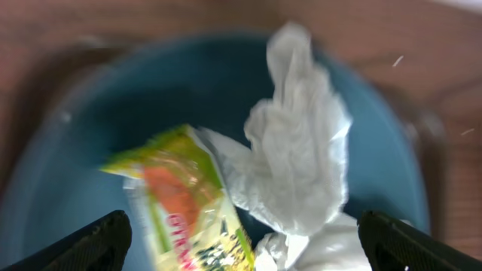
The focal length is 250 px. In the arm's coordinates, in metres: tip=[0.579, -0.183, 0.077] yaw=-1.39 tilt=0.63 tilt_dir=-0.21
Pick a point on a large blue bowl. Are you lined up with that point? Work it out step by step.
Large blue bowl: pixel (193, 80)
Spot straight below the gripper: (220, 205)
Gap right in the picture ≈ -0.015 m
Gap up in the picture ≈ 0.078 m
Picture right, in the arm's axes = (cos(yaw), sin(yaw)) = (cos(-1.39), sin(-1.39)) = (0.180, -0.984)
Picture up, in the arm's axes = (-sin(yaw), cos(yaw)) = (0.984, 0.180)
Move = gap right * picture right + gap up * picture up = -0.015 * (0.180, -0.984) + 0.078 * (0.984, 0.180) = (0.074, 0.029) m
New position = tip + move = (0.579, -0.183) + (0.074, 0.029) = (0.653, -0.154) m
Length of the move = sqrt(0.074^2 + 0.029^2) = 0.079 m
Lined up (within 0.02 m)? 0.079 >= 0.02, so no
